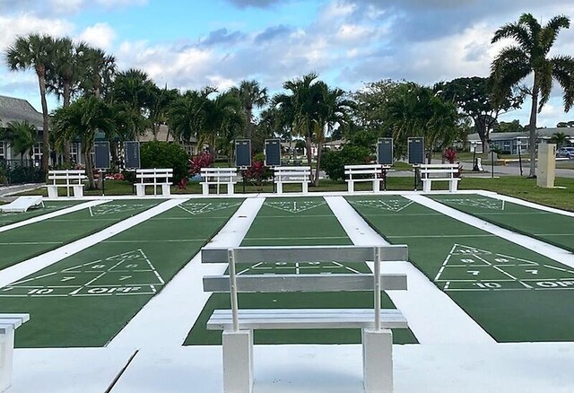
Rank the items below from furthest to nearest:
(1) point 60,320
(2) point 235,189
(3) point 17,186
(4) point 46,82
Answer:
(4) point 46,82 → (3) point 17,186 → (2) point 235,189 → (1) point 60,320

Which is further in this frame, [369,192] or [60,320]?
[369,192]

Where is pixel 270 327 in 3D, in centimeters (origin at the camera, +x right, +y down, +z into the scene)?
(-10, 79, 365)

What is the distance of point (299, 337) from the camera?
15.9 ft

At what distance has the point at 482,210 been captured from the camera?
14.2 m

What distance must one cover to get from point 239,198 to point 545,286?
534 inches

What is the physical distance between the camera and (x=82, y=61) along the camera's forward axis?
37.5 meters

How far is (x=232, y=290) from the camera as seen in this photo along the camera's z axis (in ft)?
11.9

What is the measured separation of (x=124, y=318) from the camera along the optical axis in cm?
552

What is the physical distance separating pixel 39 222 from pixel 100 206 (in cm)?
351

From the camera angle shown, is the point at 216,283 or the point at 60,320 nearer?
the point at 216,283

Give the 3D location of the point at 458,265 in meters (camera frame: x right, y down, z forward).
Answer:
(2.21, 0.88, 7.75)

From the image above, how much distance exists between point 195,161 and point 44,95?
48.7 feet

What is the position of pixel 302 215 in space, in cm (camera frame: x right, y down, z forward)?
(36, 45, 1394)

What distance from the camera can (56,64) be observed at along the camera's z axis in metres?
35.8

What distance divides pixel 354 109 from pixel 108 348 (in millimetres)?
24093

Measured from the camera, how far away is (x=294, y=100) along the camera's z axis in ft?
88.0

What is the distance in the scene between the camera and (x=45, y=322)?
543 cm

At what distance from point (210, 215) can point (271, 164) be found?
10.4 metres

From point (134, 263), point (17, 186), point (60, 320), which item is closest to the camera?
point (60, 320)

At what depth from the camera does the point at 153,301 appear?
244 inches

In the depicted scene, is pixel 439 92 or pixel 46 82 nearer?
pixel 439 92

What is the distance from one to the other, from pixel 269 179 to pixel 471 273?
21.2 metres
